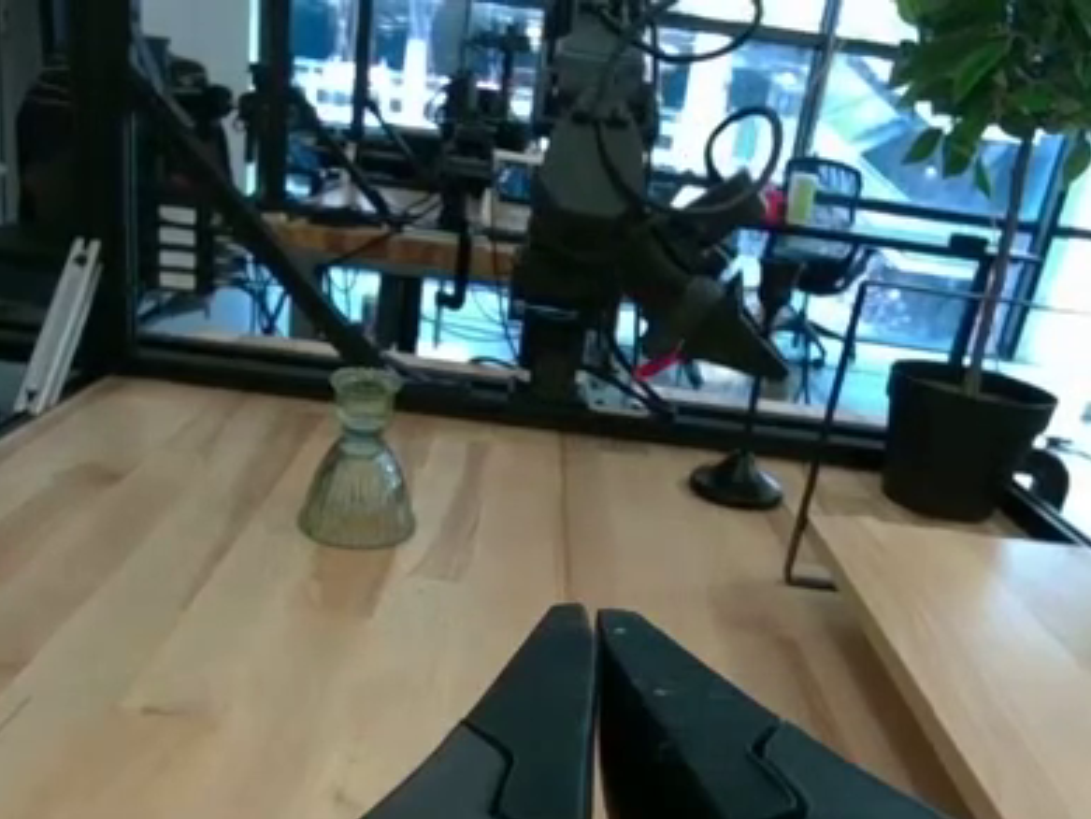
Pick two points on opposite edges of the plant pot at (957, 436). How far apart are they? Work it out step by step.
True size ≈ 9.8 cm
Opposite edges: (889, 429), (1023, 459)
Apparent size = √((1023 − 889)² + (459 − 429)²) = 137 px
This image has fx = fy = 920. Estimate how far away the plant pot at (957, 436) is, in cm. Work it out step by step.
Distance = focal length × true size / apparent size = 920 × 9.8 / 137 = 65.8 cm
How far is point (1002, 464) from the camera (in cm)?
68.2
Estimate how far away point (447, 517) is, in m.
0.585
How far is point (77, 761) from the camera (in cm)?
33.6
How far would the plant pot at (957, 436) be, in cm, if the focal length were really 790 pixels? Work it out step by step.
Distance = focal length × true size / apparent size = 790 × 9.8 / 137 = 56.5 cm
